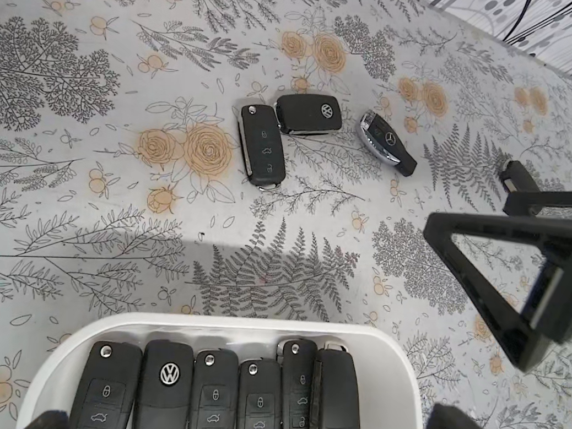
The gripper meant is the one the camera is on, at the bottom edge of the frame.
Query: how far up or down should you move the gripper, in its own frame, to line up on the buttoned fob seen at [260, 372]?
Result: Down 128 millimetres
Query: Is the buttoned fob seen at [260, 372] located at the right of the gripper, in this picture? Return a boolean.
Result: True
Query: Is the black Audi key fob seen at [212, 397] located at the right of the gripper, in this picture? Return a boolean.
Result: False
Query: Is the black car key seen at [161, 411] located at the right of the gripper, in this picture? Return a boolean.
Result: False
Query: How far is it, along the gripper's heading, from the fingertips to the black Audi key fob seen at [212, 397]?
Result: Around 109 millimetres
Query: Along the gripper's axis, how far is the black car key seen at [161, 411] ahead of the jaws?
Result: Around 95 millimetres
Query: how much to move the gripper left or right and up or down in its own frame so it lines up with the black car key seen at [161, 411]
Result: Left 51 millimetres / down 124 millimetres
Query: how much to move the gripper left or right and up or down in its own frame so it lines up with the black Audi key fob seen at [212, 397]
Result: Left 20 millimetres / down 129 millimetres
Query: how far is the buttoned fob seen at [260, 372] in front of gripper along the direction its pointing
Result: Around 128 millimetres
